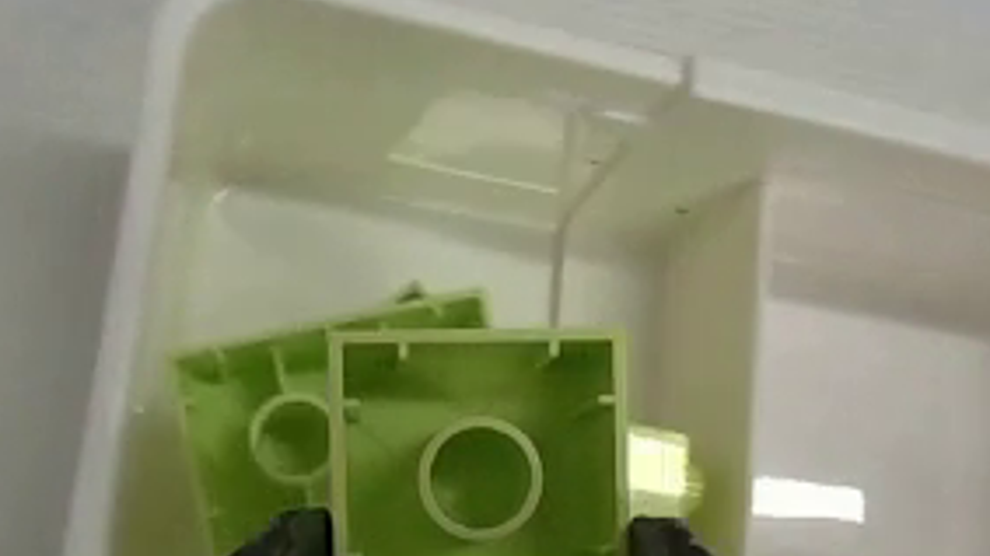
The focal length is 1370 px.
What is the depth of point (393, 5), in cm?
19.4
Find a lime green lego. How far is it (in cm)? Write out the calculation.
Location: (474, 438)
Endpoints: (334, 480), (624, 480)
Size in the image = 624 - 334 = 290 px
Actual size: about 3.1 cm
Depth = focal length * actual size / size in the image = 1370 * 3.1 / 290 = 14.6 cm
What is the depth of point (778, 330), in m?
0.268
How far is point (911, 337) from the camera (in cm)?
27.7
